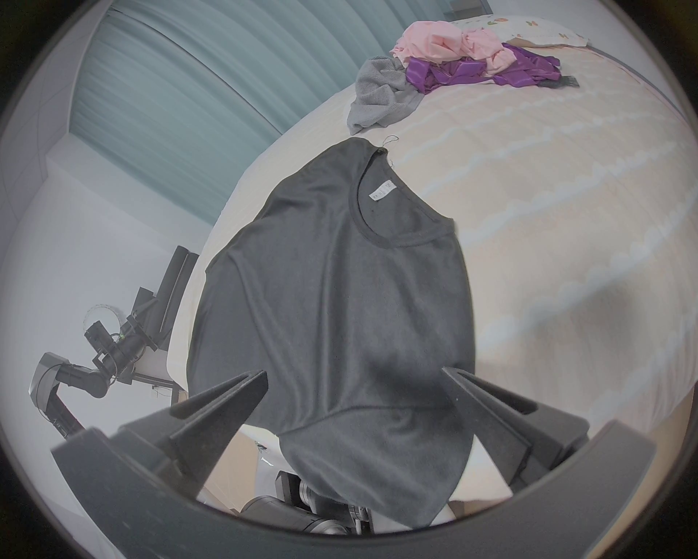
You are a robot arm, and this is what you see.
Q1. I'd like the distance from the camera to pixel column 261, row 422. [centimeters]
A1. 17.8 cm or so.

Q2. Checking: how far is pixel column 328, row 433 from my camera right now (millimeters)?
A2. The depth is 129 mm.

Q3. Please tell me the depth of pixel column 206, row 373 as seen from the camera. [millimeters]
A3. Approximately 303 mm.

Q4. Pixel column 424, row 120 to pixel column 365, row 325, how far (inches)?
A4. 12.6 in

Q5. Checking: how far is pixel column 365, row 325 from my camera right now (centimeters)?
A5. That's 15.8 cm.

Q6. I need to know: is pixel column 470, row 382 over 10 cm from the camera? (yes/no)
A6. no

